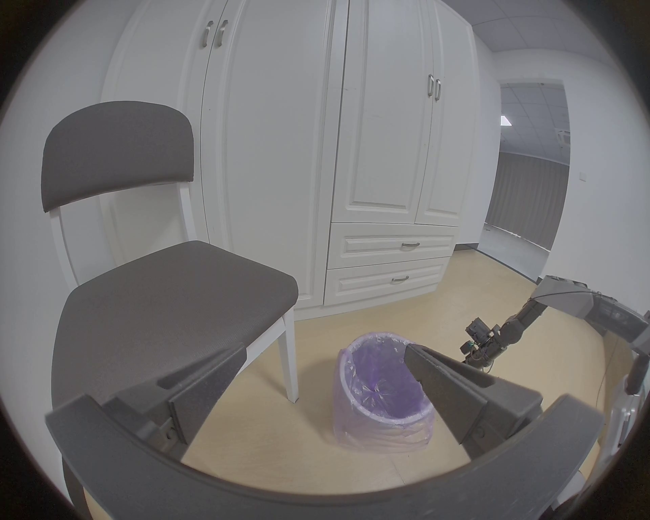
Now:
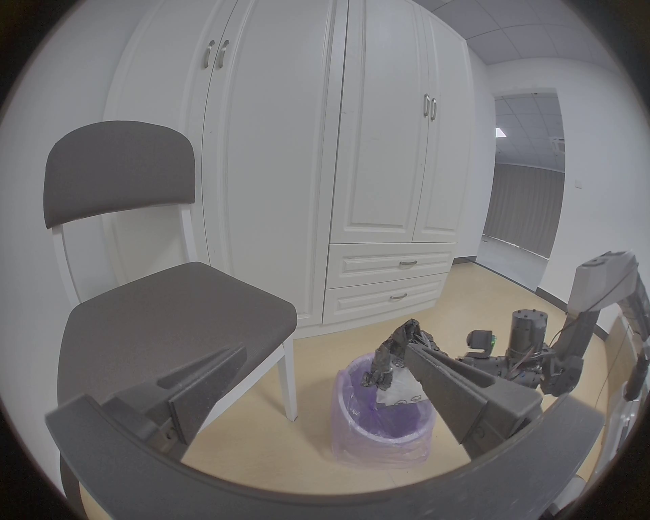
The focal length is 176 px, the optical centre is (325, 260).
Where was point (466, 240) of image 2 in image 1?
[468, 227]
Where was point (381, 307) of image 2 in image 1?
[382, 290]
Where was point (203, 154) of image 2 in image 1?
[202, 132]
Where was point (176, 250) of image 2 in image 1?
[175, 228]
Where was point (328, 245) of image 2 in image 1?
[330, 224]
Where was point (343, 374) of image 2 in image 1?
[345, 353]
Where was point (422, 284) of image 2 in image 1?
[424, 267]
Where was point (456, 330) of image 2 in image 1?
[457, 315]
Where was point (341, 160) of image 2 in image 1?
[343, 137]
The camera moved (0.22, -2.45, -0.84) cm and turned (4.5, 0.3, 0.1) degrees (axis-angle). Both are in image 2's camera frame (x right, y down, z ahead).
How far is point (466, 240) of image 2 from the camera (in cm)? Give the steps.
Match in image 1: (468, 227)
Lens distortion: too large to triangulate
Depth ≈ 176.4 cm
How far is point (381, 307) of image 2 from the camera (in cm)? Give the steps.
Match in image 1: (382, 290)
Lens distortion: small
Corrected for the turn = (382, 290) rotated by (-4.5, -0.3, -0.1) degrees = (382, 304)
Disparity in y = 304 − 307 = -3 px, too small to triangulate
Depth ≈ 83.4 cm
